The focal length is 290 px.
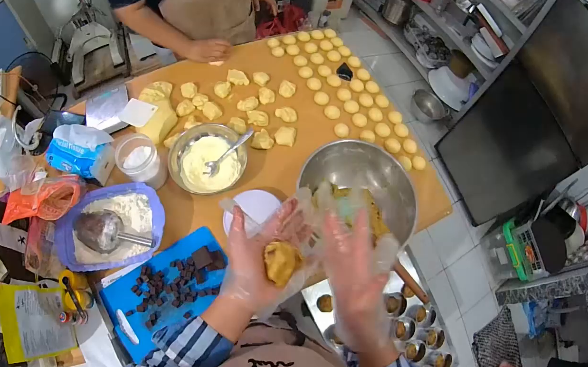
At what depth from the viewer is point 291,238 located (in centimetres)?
39.7

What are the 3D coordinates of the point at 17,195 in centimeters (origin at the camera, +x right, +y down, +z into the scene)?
(-51.8, 0.6, 36.8)

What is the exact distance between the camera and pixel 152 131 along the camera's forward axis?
655 millimetres

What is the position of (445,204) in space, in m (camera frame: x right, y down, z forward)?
(0.408, 0.046, 0.707)

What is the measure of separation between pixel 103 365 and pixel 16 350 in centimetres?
20.9

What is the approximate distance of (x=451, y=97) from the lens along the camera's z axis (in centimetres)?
168.4

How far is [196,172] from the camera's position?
0.64 m

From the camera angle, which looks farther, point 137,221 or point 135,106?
point 135,106

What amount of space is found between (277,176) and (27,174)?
0.68m

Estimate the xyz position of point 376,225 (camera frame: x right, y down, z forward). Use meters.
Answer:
(0.179, 0.086, 0.608)

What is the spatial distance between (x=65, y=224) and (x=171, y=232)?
0.26 m

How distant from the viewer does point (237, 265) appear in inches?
12.86

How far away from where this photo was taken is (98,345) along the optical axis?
0.46 meters

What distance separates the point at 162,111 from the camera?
2.220 feet

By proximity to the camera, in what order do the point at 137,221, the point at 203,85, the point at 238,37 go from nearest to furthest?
the point at 137,221 → the point at 203,85 → the point at 238,37

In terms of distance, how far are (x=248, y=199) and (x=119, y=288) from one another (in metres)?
0.34

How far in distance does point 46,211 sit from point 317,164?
56.6cm

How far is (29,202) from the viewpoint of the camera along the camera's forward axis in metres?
0.37

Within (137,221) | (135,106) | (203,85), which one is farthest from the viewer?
(203,85)

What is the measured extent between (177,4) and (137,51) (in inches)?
43.94

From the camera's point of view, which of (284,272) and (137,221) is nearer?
(284,272)

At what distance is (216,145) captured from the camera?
2.146ft

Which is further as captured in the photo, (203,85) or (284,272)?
(203,85)
